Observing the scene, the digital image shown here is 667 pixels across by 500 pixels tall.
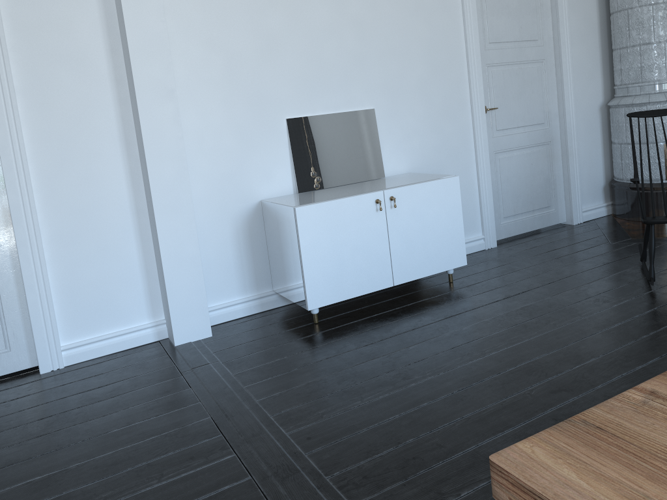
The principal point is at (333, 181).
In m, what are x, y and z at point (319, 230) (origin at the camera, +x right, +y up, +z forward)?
(-0.08, -0.28, 3.35)

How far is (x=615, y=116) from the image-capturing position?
5092 mm

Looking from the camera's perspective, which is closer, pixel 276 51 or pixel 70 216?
pixel 70 216

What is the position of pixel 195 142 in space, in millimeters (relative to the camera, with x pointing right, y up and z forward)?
(-855, 239, 3542)

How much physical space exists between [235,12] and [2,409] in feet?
8.31

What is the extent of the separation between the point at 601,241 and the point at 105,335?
3640 millimetres

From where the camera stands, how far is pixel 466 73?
178 inches

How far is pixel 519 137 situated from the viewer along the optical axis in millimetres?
4892

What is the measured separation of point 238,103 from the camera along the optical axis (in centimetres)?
366

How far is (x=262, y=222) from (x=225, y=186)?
1.14 feet

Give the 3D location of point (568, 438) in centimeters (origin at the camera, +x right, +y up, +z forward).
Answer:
(35, -38, 85)

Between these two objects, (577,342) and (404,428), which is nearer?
(404,428)

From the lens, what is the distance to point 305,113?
12.7 feet

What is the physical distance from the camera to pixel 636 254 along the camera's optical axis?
4.06 metres

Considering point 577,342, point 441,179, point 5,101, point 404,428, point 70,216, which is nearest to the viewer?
point 404,428

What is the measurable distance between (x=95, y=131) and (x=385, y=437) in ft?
7.50

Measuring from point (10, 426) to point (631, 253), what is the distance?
3.94 m

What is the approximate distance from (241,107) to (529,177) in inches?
105

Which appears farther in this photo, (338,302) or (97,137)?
(338,302)

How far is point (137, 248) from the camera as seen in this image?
3411 millimetres

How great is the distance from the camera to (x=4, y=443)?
8.08 feet

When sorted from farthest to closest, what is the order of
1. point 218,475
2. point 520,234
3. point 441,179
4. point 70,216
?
point 520,234
point 441,179
point 70,216
point 218,475

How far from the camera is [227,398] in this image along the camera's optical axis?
2619mm
